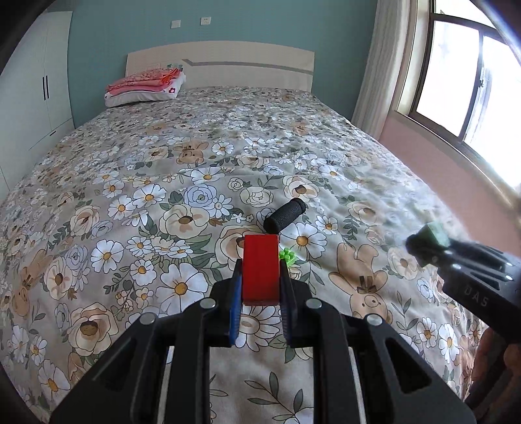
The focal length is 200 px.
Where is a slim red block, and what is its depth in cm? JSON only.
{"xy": [261, 271], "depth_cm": 10.4}
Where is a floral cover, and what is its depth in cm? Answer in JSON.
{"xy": [140, 211], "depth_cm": 32.3}
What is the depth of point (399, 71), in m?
1.07
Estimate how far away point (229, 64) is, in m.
1.37
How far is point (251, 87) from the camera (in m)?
1.49
